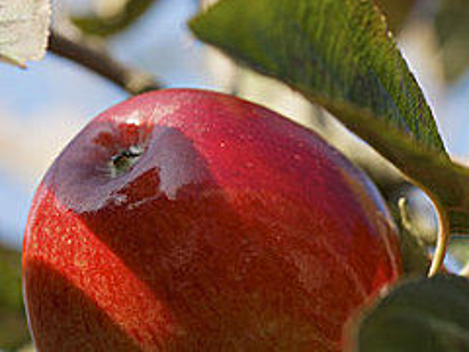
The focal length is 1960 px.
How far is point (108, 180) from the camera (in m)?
0.43
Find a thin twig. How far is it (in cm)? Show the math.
Position in the image: (102, 63)
Endpoints: (49, 40), (155, 88)
Apparent span = sqrt((155 - 49)^2 + (88 - 40)^2) = 116 px
Actual span: about 3.2 cm
Depth = focal length * actual span / apparent span = 1960 * 3.2 / 116 = 54.1 cm
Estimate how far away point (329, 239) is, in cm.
43.2
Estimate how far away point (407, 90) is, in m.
0.42
